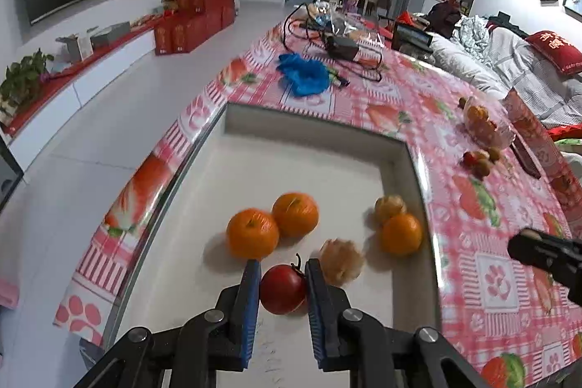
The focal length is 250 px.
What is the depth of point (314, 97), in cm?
35.4
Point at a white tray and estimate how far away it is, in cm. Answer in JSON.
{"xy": [246, 376], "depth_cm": 13.6}
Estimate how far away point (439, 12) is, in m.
1.721
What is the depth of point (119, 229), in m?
0.170
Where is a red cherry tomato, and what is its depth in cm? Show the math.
Pixel: (283, 289)
Endpoints: (273, 266), (296, 310)
Span in the image = √((296 − 273)² + (310 − 266)²) = 50 px
True span ≈ 2.2 cm
Distance from the camera = focal length × true span / span in the image = 250 × 2.2 / 50 = 11.0 cm
